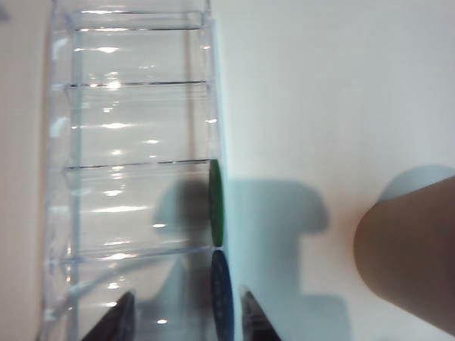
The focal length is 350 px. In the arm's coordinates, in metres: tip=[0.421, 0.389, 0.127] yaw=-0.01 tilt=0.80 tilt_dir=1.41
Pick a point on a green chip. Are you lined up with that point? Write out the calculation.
Green chip: pixel (216, 202)
Spot straight below the gripper: (180, 270)
Offset right in the picture ~ 0.013 m
Offset up in the picture ~ 0.029 m
Picture right, in the arm's axes = (cos(yaw), sin(yaw)) = (cos(-0.01), sin(-0.01)) = (1.000, -0.010)
Picture up, in the arm's axes = (-sin(yaw), cos(yaw)) = (0.010, 1.000)
Move = offset right * picture right + offset up * picture up = 0.013 * (1.000, -0.010) + 0.029 * (0.010, 1.000) = (0.013, 0.029) m
Target = tip + move = (0.421, 0.389) + (0.013, 0.029) = (0.434, 0.418) m
Length of the move = sqrt(0.013**2 + 0.029**2) = 0.032 m
Lined up (within 0.02 m)? 0.032 >= 0.02, so no
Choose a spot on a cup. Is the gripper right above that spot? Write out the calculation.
Cup: pixel (411, 258)
Spot straight below the gripper: (180, 270)
Offset right in the picture ~ 0.079 m
Offset up in the picture ~ 0.009 m
Picture right, in the arm's axes = (cos(yaw), sin(yaw)) = (cos(-0.01), sin(-0.01)) = (1.000, -0.010)
Picture up, in the arm's axes = (-sin(yaw), cos(yaw)) = (0.010, 1.000)
Move = offset right * picture right + offset up * picture up = 0.079 * (1.000, -0.010) + 0.009 * (0.010, 1.000) = (0.079, 0.008) m
Target = tip + move = (0.421, 0.389) + (0.079, 0.008) = (0.500, 0.397) m
Length of the move = sqrt(0.079**2 + 0.008**2) = 0.079 m
Lined up (within 0.02 m)? 0.079 >= 0.02, so no
